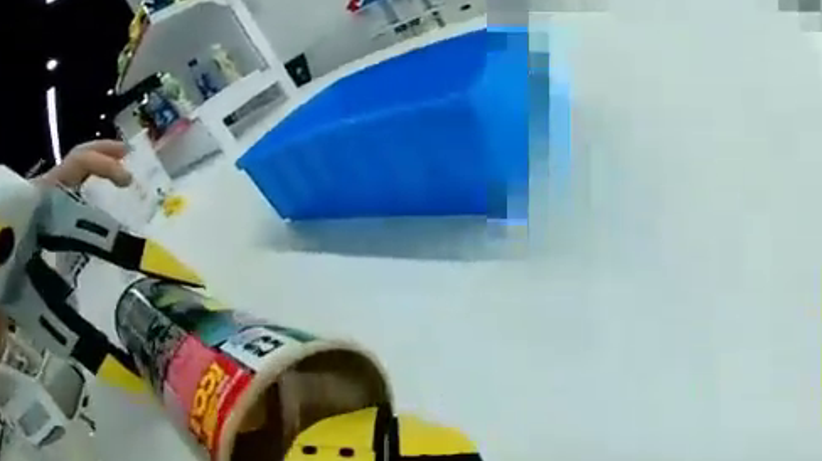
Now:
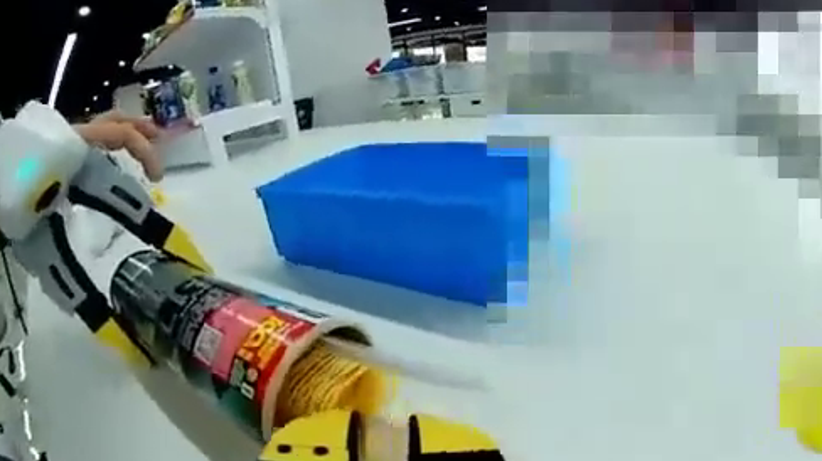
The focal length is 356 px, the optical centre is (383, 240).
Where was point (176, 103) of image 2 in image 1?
[168, 107]
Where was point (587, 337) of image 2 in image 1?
[615, 228]
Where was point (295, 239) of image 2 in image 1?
[290, 199]
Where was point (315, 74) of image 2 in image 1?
[299, 30]
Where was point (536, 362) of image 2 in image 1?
[558, 271]
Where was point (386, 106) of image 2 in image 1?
[378, 37]
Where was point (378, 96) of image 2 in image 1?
[368, 30]
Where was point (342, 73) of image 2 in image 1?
[325, 19]
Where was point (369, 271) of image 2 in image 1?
[367, 209]
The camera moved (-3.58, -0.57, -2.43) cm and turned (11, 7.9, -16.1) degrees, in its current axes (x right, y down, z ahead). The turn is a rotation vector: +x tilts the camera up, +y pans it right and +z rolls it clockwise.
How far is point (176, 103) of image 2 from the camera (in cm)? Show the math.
Match in image 1: (168, 107)
Lens distortion: too large to triangulate
Depth ≈ 108.6 cm
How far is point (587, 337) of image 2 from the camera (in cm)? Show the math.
Match in image 1: (615, 228)
Lens distortion: too large to triangulate
Depth ≈ 18.2 cm
